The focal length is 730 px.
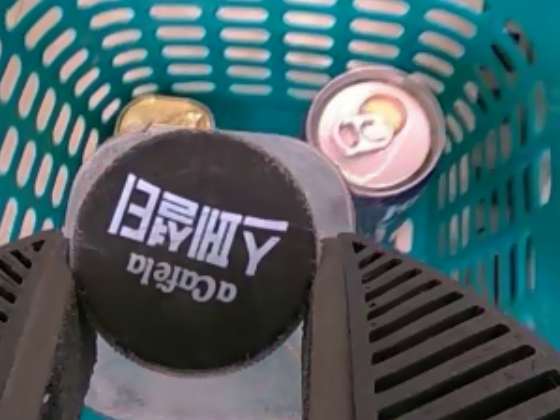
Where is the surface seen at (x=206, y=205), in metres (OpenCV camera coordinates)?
(-0.012, -0.001, 0.114)

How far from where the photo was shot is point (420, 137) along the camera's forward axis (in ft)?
0.967

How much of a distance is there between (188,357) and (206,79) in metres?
0.335

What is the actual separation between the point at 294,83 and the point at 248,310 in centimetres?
32.3

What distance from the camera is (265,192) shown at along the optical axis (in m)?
0.116

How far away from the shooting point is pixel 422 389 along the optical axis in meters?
0.087

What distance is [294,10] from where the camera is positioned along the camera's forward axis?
1.188 ft

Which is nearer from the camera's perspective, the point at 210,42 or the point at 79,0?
the point at 79,0

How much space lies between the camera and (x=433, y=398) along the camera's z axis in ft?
0.289

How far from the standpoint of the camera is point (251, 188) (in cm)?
11.6

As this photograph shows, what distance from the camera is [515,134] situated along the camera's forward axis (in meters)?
0.313

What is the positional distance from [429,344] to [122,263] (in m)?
0.047

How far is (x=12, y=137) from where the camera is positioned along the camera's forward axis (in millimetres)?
340

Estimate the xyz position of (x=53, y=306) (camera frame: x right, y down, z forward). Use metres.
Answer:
(-0.032, 0.014, 0.103)

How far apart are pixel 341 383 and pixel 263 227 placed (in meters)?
0.032

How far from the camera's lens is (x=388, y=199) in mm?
293

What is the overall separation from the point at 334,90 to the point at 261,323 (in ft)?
0.655

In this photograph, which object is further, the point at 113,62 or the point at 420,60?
the point at 113,62

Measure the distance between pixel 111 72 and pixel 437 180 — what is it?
196mm

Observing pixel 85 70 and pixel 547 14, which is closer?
pixel 547 14

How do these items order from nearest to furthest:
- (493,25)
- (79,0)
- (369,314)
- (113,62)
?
(369,314)
(493,25)
(79,0)
(113,62)

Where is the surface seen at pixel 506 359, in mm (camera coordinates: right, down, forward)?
(28, 19, 93)

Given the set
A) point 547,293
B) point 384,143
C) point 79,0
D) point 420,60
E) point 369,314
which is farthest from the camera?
point 420,60
